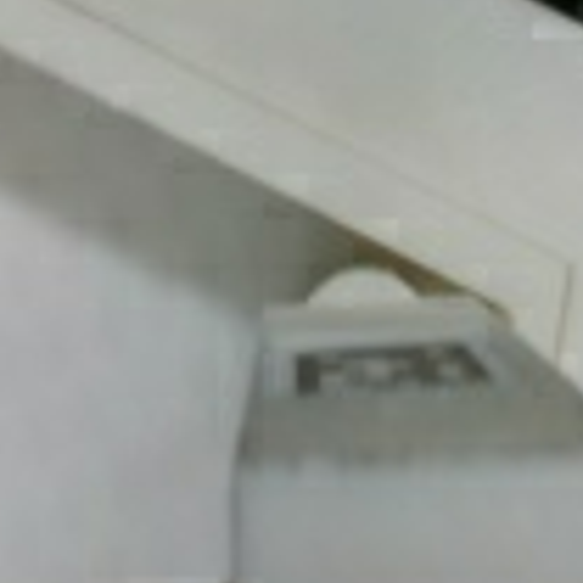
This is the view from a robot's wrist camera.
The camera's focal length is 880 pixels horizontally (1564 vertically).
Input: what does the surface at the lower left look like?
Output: plain, pale grey-white
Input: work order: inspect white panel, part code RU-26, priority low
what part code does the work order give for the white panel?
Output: the part code for the white panel is RU-26.
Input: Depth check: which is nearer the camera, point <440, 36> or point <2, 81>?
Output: point <440, 36>
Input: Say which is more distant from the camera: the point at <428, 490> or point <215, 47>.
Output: point <215, 47>
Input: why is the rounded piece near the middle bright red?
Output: it isn't, it's whitish
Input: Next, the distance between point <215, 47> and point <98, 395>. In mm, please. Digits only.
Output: 50
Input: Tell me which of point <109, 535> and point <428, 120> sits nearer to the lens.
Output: point <428, 120>
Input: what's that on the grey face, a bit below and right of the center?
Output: a blurry dark printed marking
